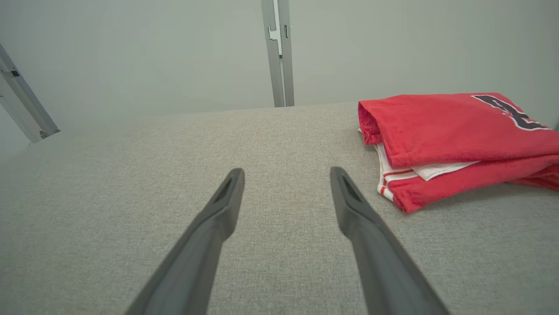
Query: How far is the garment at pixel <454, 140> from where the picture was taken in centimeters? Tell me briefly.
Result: Somewhere near 22.2 cm.
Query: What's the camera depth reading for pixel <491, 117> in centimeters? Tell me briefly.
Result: 22.9 cm.
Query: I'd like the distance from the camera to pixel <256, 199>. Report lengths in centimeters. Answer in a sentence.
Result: I'd say 24.7 cm.
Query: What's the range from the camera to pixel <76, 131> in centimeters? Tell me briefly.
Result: About 49.2 cm from the camera.
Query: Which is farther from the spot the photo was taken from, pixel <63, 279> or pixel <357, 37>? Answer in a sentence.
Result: That's pixel <357, 37>.
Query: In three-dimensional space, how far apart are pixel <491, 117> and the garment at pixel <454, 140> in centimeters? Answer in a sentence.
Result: I'd say 5.7 cm.
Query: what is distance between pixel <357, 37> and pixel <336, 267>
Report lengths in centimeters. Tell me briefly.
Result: Roughly 68.0 cm.
